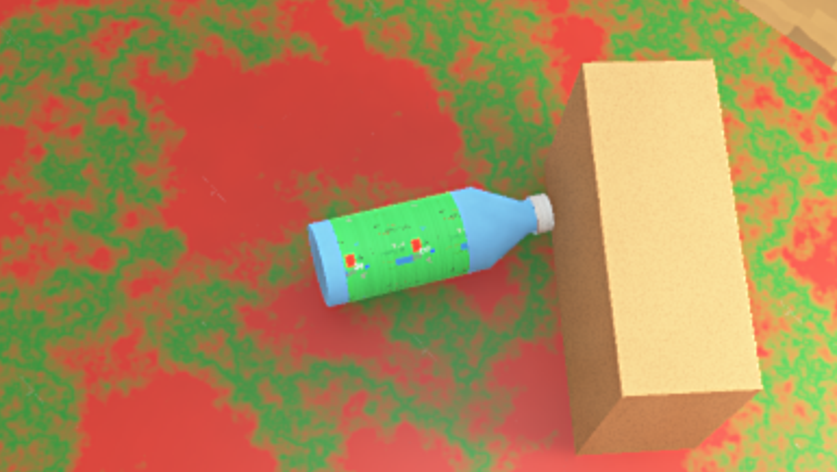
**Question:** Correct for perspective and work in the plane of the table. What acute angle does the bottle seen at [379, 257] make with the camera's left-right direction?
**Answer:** 16°.

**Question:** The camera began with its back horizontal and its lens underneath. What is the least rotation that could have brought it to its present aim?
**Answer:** 23°.

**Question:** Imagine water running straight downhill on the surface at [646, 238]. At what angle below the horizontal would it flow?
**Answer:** 0°.

